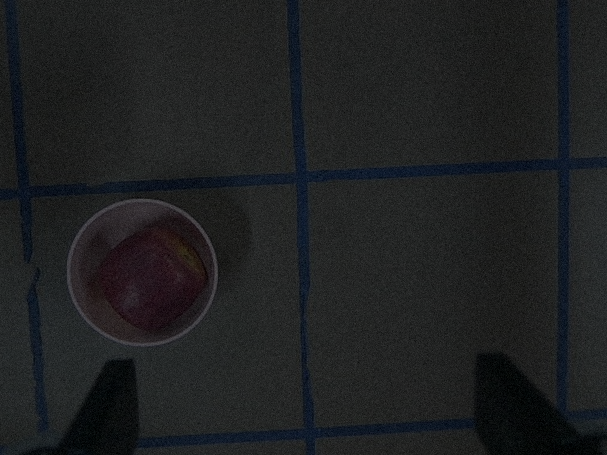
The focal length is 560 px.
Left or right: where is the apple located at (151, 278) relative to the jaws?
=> Pretty sure it's left.
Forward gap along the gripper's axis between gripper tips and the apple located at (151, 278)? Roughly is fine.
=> That'd be 29 cm.
